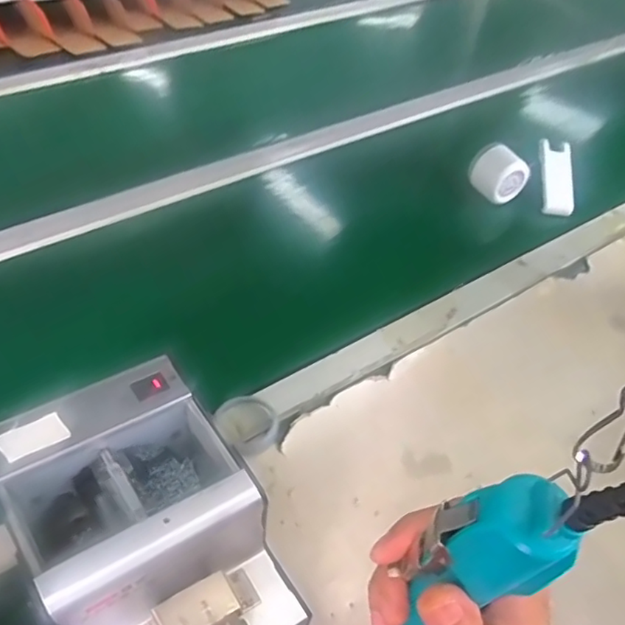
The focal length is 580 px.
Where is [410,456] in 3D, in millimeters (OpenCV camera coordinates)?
(86, 131, 504)

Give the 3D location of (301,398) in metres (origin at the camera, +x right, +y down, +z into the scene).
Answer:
(-0.011, 0.083, 0.531)

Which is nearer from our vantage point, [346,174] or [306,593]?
[306,593]

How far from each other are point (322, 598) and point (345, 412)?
16.8cm

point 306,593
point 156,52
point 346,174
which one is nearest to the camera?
point 306,593

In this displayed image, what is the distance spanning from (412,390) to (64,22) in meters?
0.846

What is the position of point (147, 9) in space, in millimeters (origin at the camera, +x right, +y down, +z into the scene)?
(-277, -486, 1079)

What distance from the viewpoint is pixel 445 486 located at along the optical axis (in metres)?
0.484

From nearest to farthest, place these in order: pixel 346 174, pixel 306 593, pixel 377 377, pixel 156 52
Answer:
pixel 306 593, pixel 377 377, pixel 156 52, pixel 346 174

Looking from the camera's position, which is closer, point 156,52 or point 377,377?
point 377,377

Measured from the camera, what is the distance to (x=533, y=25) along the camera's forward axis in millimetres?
1464

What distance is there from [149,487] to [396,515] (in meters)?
0.201

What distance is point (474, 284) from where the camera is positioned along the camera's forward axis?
658 mm

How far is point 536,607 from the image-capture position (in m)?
0.261

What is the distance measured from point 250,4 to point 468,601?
113.5cm

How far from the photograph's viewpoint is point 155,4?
107.5cm

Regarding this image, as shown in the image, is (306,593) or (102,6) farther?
(102,6)

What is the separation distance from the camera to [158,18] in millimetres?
1083

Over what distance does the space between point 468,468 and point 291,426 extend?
0.160 meters

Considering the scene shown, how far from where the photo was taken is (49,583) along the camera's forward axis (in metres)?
0.264

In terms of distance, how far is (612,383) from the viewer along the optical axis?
0.575 metres

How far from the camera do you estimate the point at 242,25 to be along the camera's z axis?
1.140 meters

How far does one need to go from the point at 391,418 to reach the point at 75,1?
85.9cm
